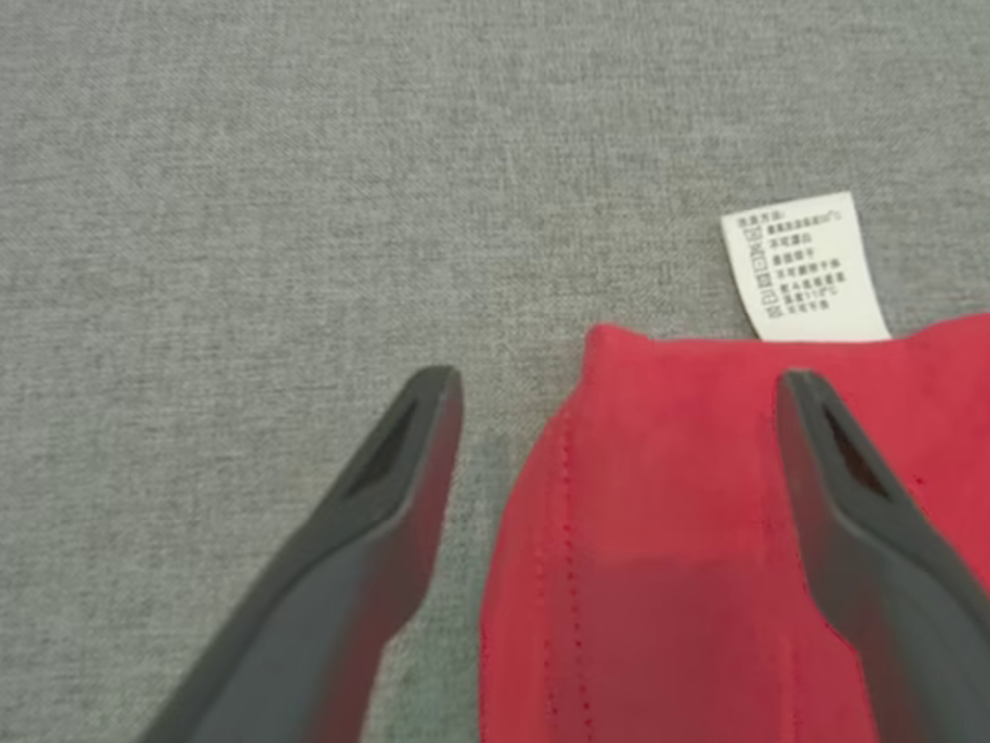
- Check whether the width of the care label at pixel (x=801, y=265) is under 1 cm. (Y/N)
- N
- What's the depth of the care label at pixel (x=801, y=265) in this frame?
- 148 mm from the camera.
